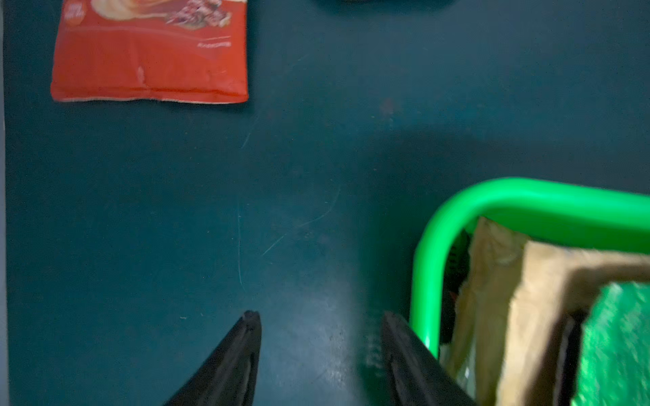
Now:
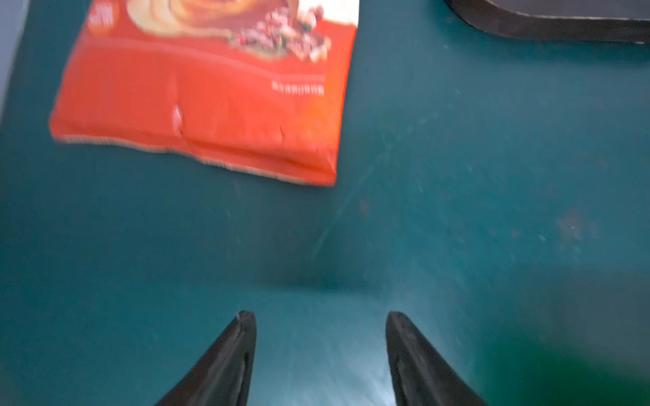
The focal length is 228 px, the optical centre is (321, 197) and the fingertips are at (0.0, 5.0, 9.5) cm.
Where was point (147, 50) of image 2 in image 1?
[111, 32]
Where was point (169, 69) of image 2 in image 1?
[129, 43]
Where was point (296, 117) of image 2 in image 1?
[216, 63]
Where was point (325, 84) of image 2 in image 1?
[231, 40]
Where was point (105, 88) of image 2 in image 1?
[87, 60]
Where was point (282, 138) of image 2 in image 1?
[210, 78]
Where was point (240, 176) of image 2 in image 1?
[189, 109]
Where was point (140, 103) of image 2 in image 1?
[113, 67]
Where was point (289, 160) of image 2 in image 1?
[217, 91]
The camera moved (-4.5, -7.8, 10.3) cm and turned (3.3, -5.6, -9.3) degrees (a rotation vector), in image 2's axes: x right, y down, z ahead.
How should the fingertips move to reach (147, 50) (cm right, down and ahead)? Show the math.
In image 1: (111, 32)
Lens distortion: small, but non-square pixels can throw off triangulation
Depth ~ 14.1 cm
Right of the camera ~ -10.8 cm
Down from the camera ~ -8.5 cm
Offset = (right, down, depth) - fingertips = (-10.8, -8.5, 14.1) - (0.0, 5.0, 9.5) = (-10.8, -13.5, 4.6) cm
Would the fingertips close on that exact spot? no
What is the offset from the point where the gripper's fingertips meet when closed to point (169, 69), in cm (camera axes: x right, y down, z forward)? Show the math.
In image 1: (129, 43)
Lens distortion: small, but non-square pixels can throw off triangulation
Depth ~ 13.9 cm
Right of the camera ~ -9.3 cm
Down from the camera ~ -7.3 cm
Offset = (right, down, depth) - fingertips = (-9.3, -7.3, 13.9) - (0.0, 5.0, 9.5) = (-9.3, -12.3, 4.4) cm
Would the fingertips close on that exact spot? no
